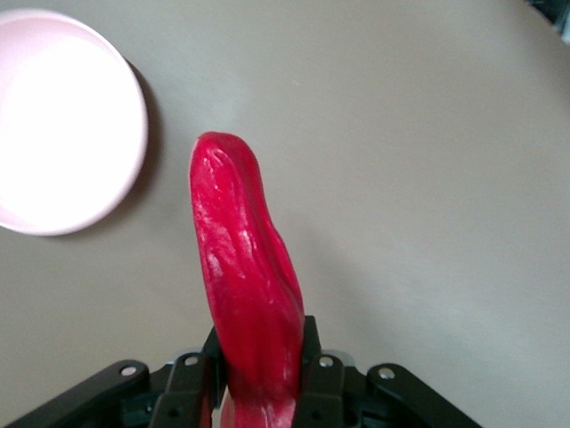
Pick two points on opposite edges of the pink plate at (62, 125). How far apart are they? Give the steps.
Real size ≈ 18.9 cm
Opposite edges: (73, 19), (73, 232)
Size in the image = 232 - 19 = 213 px
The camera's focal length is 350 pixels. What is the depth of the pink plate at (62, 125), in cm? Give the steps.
Depth = focal length * real size / size in the image = 350 * 18.9 / 213 = 31.1 cm
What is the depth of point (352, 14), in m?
0.324
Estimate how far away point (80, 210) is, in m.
0.321
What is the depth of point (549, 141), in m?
0.325
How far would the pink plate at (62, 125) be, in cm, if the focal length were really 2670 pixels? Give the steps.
Depth = focal length * real size / size in the image = 2670 * 18.9 / 213 = 236.9 cm
